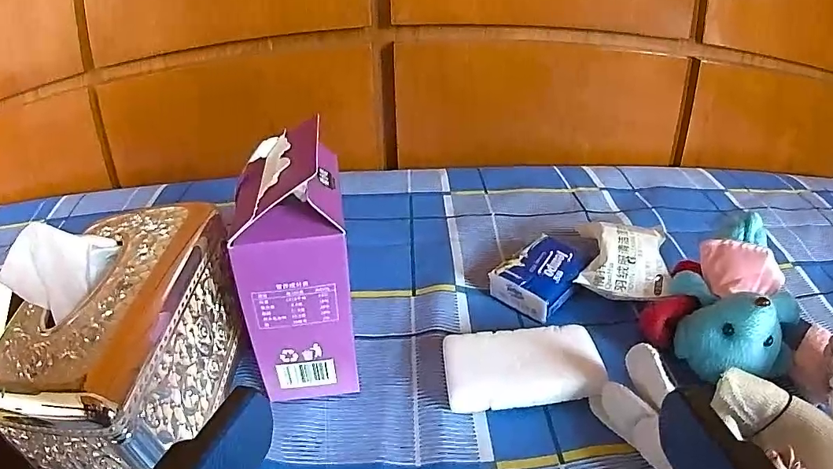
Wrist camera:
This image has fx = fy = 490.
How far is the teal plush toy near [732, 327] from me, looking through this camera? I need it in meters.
0.27 meters
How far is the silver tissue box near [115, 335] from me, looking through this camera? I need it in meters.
0.17 meters
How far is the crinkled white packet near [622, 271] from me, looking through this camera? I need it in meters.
0.35 meters
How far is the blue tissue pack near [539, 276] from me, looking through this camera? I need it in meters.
0.36 meters
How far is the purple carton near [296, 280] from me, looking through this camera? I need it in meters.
0.23 meters
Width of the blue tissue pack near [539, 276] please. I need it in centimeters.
5 centimeters
